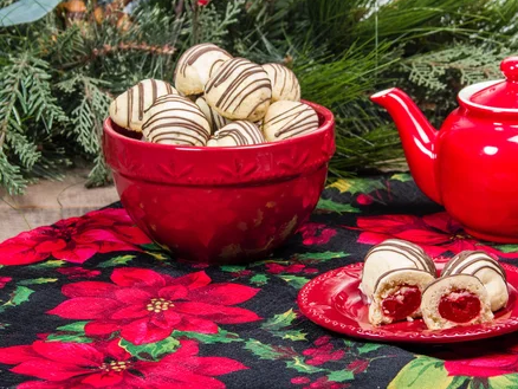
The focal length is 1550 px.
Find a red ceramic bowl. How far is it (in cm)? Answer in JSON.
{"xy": [219, 190], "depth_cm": 107.9}
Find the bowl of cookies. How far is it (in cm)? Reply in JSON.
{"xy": [219, 155], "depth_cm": 106.6}
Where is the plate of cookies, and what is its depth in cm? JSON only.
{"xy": [426, 296], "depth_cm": 97.6}
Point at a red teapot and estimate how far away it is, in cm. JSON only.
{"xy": [516, 156], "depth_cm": 112.8}
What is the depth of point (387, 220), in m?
1.222
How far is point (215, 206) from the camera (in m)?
1.083
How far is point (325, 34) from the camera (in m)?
1.429
